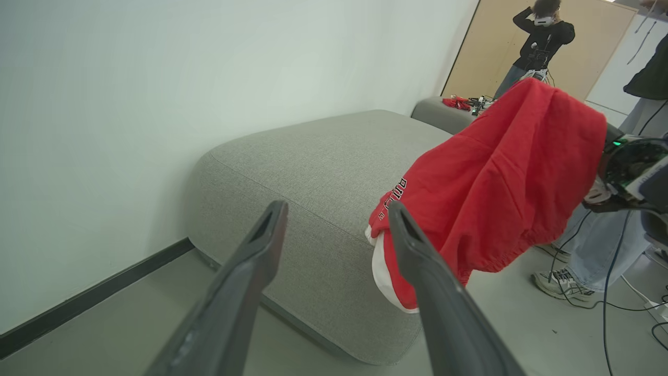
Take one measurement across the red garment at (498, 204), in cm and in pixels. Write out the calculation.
Real size ≈ 12.2 cm
Opposite edges: (449, 139), (529, 246)
Size in pixels = √((529 - 449)² + (246 - 139)²) = 134 px
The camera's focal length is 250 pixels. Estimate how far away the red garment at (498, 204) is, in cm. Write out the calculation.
Distance from the camera = focal length × real size / size in pixels = 250 × 12.2 / 134 = 22.8 cm
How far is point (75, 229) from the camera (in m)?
0.406
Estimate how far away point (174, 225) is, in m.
0.596
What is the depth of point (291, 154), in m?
0.531
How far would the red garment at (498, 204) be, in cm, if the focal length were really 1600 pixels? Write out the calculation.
Distance from the camera = focal length × real size / size in pixels = 1600 × 12.2 / 134 = 145.7 cm
